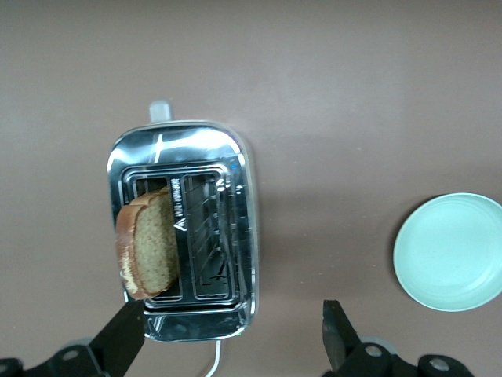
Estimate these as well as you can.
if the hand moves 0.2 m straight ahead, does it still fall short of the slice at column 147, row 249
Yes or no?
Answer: no
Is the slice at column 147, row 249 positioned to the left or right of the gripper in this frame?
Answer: left
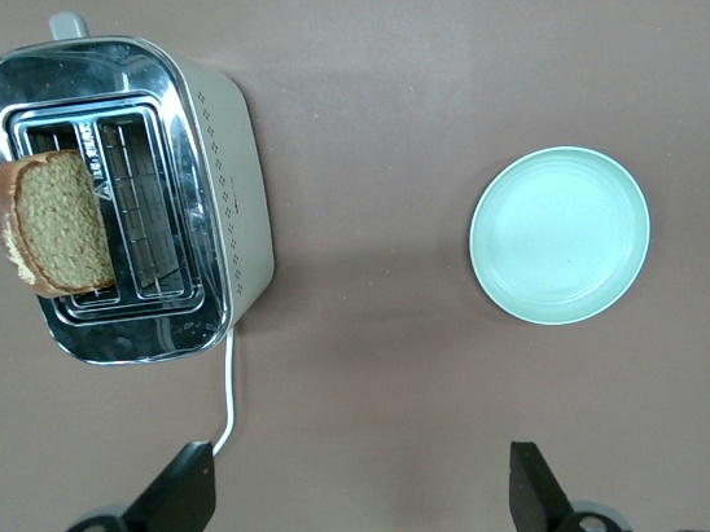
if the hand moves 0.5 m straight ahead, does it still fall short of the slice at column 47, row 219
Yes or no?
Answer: no
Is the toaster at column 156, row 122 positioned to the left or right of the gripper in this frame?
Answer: left
